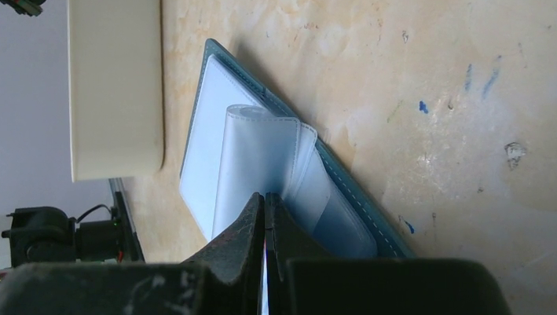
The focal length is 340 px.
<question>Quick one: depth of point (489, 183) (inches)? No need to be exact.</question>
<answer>3 in.</answer>
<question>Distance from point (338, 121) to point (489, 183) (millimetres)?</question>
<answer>55 mm.</answer>
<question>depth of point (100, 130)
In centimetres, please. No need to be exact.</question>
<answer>31 cm.</answer>
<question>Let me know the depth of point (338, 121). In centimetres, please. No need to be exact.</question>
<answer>12 cm.</answer>
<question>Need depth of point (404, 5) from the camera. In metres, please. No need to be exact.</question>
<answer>0.10 m.</answer>
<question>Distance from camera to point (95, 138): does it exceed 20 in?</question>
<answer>No.</answer>
